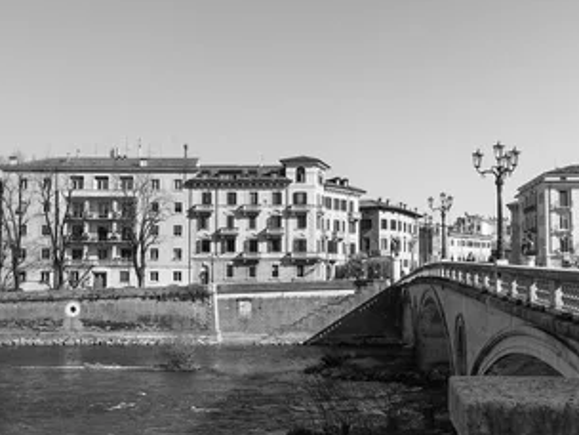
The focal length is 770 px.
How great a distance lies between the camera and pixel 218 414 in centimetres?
3176

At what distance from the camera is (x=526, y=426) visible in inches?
98.6

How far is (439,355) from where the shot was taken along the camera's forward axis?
1835 inches

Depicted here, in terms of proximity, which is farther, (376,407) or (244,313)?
(244,313)

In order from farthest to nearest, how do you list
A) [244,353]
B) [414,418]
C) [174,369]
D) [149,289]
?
[149,289]
[244,353]
[174,369]
[414,418]

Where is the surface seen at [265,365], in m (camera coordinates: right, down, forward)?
(-1.51, 9.59, 49.98)

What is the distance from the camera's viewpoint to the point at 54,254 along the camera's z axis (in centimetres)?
7705

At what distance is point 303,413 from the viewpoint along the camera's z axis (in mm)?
32370

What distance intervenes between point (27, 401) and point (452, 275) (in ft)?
67.0

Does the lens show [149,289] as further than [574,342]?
Yes

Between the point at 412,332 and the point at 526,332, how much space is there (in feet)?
131

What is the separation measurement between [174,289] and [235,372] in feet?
71.5

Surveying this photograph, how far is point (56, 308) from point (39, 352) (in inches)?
383

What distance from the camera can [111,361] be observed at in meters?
51.0

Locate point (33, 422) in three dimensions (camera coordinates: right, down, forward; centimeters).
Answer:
(-995, 799, 3047)

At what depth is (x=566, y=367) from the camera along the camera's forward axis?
14.2 m

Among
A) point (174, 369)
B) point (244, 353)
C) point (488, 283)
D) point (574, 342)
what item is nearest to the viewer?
point (574, 342)

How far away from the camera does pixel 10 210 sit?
7868 centimetres

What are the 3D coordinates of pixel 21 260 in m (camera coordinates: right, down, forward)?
(-27.23, 4.41, 79.93)

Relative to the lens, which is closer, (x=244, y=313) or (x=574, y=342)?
(x=574, y=342)

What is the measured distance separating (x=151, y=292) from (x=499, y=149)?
45582 mm

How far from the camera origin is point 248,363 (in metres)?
51.0

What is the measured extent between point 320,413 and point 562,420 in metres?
31.0
